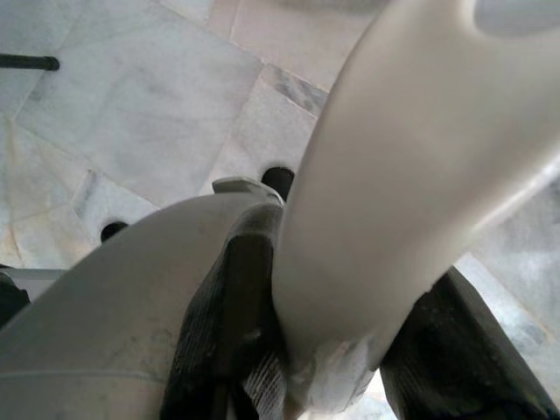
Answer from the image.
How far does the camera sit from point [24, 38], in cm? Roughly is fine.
65
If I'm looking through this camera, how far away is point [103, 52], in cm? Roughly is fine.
63
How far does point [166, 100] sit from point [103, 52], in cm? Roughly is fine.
15
